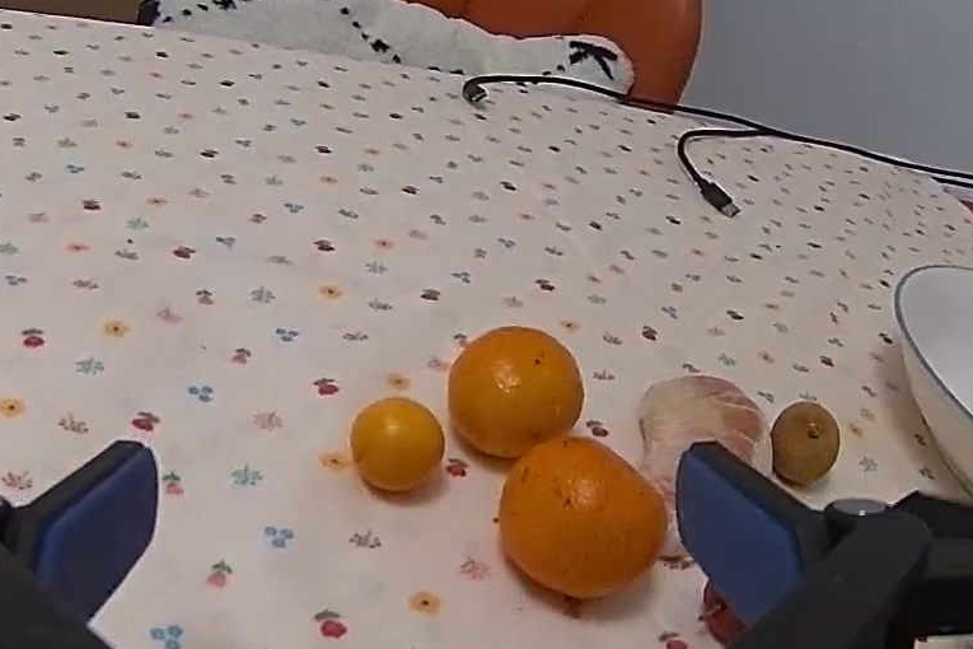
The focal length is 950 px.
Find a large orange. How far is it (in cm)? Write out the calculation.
Pixel: (581, 521)
Endpoints: (524, 573), (631, 465)
Size in pixels = √((631 - 524)² + (573 - 465)²) = 152 px
Real size ≈ 3.7 cm
Depth = focal length · real size / size in pixels = 950 · 3.7 / 152 = 23.1 cm
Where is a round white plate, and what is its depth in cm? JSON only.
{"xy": [971, 325], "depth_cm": 39.6}
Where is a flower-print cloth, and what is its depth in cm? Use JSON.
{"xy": [45, 238], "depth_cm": 30.6}
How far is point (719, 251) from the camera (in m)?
0.445
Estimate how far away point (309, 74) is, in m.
0.516
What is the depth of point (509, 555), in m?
0.237
